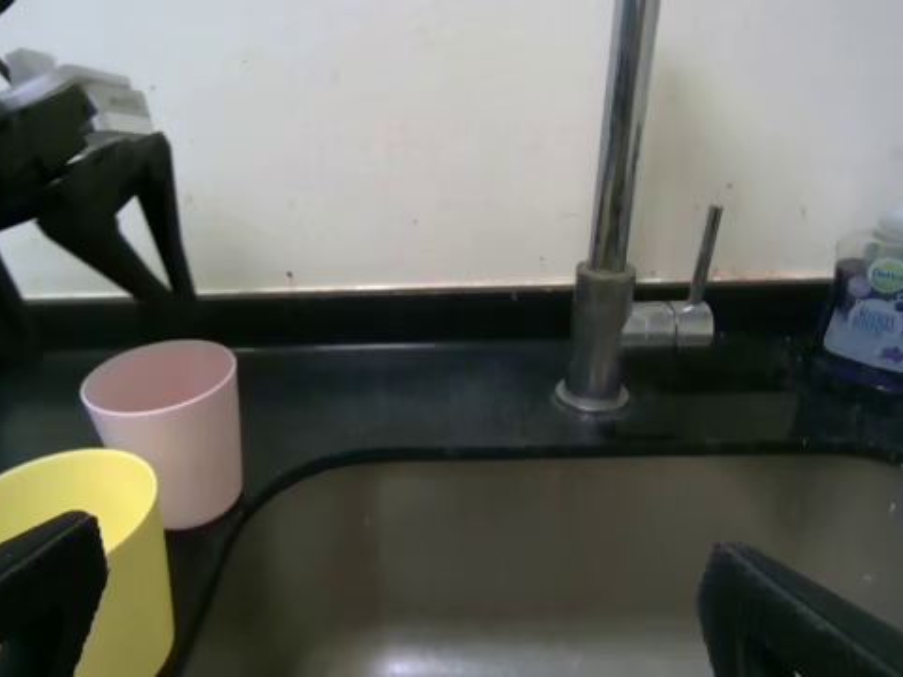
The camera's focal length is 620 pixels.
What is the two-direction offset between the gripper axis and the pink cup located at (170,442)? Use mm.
Move the gripper 114 mm left and 104 mm down.
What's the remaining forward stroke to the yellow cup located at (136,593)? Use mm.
Around 81 mm to go.
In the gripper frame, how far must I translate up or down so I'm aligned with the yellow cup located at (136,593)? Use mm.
You need 107 mm down.
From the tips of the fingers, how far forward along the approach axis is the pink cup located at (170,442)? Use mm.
Roughly 164 mm ahead of the tips.
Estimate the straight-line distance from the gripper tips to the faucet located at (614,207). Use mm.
318 mm.
